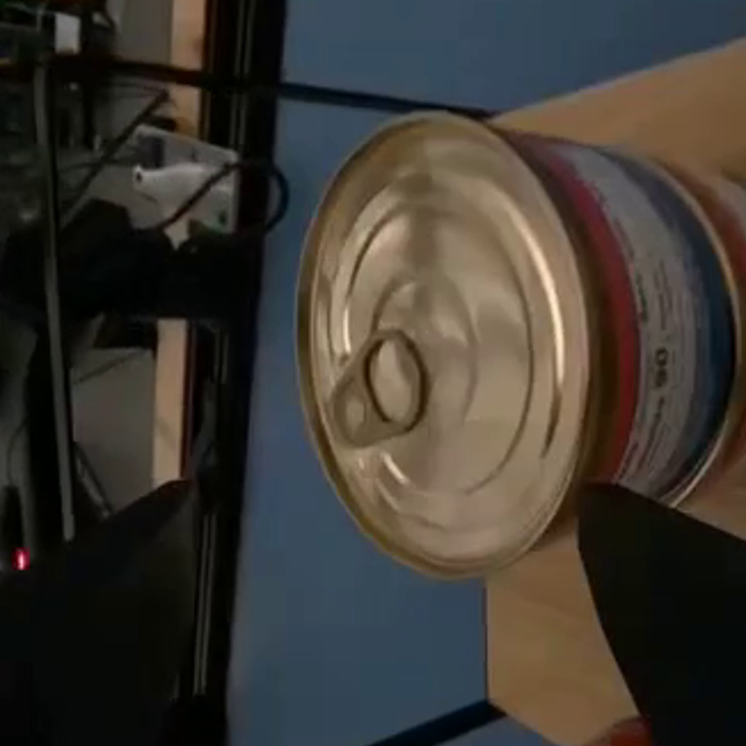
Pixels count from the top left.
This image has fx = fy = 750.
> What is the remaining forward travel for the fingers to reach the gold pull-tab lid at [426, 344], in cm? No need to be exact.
It's 5 centimetres.
